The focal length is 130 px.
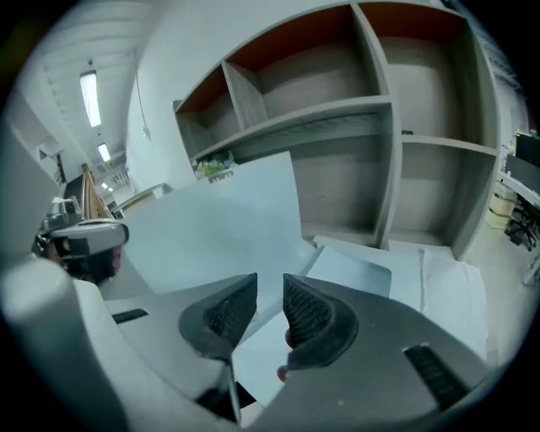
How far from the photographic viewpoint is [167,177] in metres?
0.998

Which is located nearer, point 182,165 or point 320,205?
point 320,205

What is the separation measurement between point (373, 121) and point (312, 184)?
0.243m

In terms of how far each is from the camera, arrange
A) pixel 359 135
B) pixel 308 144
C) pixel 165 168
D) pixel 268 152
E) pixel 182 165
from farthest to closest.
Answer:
pixel 165 168 → pixel 182 165 → pixel 268 152 → pixel 308 144 → pixel 359 135

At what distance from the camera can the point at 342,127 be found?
25.9 cm

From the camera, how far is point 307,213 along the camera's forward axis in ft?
1.495

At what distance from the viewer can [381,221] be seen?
0.254m

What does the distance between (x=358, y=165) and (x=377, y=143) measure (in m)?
0.078

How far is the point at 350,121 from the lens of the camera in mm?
240

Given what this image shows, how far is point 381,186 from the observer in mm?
253

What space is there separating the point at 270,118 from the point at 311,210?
1.099 ft

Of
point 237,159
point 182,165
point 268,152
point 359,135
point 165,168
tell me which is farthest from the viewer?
point 165,168

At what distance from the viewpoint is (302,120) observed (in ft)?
0.798

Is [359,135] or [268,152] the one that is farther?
[268,152]

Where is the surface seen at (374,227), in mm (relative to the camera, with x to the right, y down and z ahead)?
(314, 41, 321)

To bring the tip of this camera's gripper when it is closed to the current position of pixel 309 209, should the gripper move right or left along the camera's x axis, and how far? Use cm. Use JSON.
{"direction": "right", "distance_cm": 14.7}

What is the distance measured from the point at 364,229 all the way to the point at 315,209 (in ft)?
0.578

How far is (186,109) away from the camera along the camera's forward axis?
0.363m

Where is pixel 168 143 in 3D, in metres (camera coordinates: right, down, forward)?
(-0.754, -0.524, 0.722)

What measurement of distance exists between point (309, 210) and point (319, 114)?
0.307 metres

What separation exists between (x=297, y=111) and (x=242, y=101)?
6.32 inches

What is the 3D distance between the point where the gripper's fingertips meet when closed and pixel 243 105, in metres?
0.362

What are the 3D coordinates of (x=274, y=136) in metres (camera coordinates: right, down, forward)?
(0.014, -0.237, 0.354)

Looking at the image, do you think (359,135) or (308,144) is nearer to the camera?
(359,135)

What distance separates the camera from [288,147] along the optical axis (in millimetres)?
364

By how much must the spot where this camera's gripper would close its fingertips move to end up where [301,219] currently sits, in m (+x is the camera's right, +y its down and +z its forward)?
(0.129, -0.029, 0.376)
